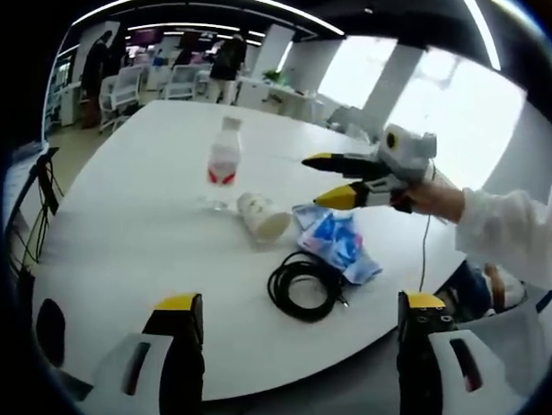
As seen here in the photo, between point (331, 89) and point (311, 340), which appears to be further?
point (331, 89)

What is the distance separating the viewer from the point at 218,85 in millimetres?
2270

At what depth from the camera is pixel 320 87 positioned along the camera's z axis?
375.7 cm

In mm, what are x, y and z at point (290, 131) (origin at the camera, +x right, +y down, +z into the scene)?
(66, -377, 893)

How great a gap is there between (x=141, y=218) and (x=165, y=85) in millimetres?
2648

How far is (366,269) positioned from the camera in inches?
12.92

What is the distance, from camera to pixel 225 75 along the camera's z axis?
2.075m

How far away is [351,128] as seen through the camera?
2.054 metres

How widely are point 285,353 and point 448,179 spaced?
8.562ft

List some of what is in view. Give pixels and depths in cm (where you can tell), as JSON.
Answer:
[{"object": "blue packet", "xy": [334, 240], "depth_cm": 31.1}, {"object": "clear water bottle", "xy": [223, 163]}, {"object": "coiled black cable", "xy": [304, 285]}, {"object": "paper cup", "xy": [262, 217], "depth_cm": 29.6}, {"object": "white table", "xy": [123, 235]}]

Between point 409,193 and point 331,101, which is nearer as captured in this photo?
point 409,193

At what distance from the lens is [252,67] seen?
4.312 metres

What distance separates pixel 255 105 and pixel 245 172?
115.84 inches

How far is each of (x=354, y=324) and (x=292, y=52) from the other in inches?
260.40

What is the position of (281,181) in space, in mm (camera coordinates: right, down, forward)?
(14, -71, 508)

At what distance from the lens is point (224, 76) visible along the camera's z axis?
2.085m

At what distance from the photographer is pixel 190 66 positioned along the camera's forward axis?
1.891m

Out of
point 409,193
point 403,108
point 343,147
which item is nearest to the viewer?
point 409,193
